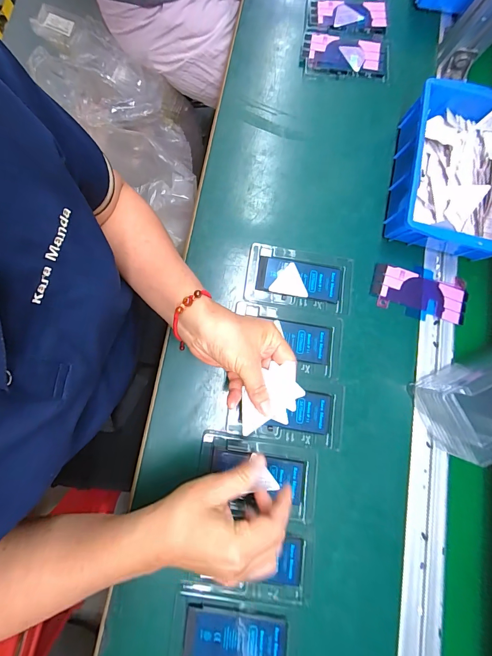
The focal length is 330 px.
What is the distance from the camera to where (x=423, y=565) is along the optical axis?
0.44 m

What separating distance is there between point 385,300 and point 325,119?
260 millimetres

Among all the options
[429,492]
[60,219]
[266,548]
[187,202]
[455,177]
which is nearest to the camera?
[60,219]

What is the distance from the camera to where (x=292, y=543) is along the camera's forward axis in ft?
1.33

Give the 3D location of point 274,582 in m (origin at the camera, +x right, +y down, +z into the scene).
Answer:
(0.023, 0.250, 0.399)

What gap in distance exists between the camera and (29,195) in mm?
187

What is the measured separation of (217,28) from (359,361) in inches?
26.62

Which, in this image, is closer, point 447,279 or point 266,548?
point 266,548

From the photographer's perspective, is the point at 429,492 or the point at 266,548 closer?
the point at 266,548

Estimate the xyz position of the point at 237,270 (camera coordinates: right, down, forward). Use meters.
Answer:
(-0.013, -0.079, 0.411)

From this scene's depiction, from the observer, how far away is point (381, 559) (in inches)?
17.31

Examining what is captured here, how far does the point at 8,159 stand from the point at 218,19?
64.7 cm

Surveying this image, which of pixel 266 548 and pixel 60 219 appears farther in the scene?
pixel 266 548

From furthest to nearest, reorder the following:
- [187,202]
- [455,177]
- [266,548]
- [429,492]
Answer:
[187,202]
[429,492]
[455,177]
[266,548]

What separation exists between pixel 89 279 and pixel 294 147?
13.16 inches

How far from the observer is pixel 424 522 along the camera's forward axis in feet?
1.44

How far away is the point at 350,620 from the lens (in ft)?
1.40

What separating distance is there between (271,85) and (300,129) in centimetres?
7.9

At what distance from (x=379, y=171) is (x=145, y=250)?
13.13 inches

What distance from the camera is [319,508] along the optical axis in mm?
413

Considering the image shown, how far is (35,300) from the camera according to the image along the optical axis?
215mm

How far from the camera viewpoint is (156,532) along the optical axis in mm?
310

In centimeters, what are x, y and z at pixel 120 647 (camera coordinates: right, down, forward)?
(-13.5, 31.8, 39.3)
